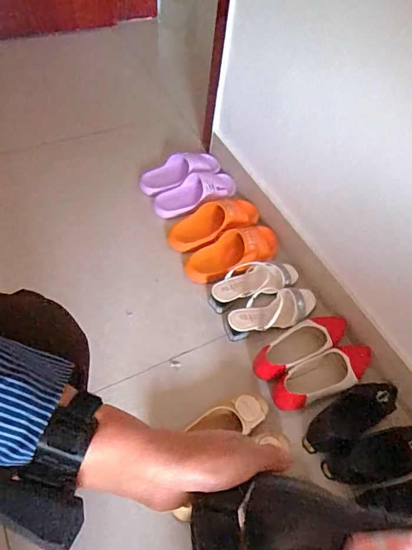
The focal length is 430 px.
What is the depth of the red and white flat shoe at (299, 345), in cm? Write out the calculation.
Opposite edges: (253, 371), (344, 319)
True span across the line of sight ≈ 23.1 cm
Apparent span = √((344 - 253)² + (371 - 319)²) = 105 px
Distance = focal length × true span / apparent span = 430 × 23.1 / 105 = 94.6 cm
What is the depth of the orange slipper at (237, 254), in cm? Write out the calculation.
Opposite edges: (184, 271), (275, 235)
True span across the line of sight ≈ 24.3 cm
Apparent span = √((275 - 184)² + (271 - 235)²) = 98 px
Distance = focal length × true span / apparent span = 430 × 24.3 / 98 = 106.6 cm
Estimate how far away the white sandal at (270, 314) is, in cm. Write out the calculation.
Opposite edges: (227, 333), (315, 296)
True span across the line of sight ≈ 21.8 cm
Apparent span = √((315 - 227)² + (333 - 296)²) = 95 px
Distance = focal length × true span / apparent span = 430 × 21.8 / 95 = 98.7 cm
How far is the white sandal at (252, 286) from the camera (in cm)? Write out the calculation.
Opposite edges: (208, 301), (294, 268)
True span across the line of sight ≈ 21.9 cm
Apparent span = √((294 - 208)² + (301 - 268)²) = 92 px
Distance = focal length × true span / apparent span = 430 × 21.9 / 92 = 102.4 cm
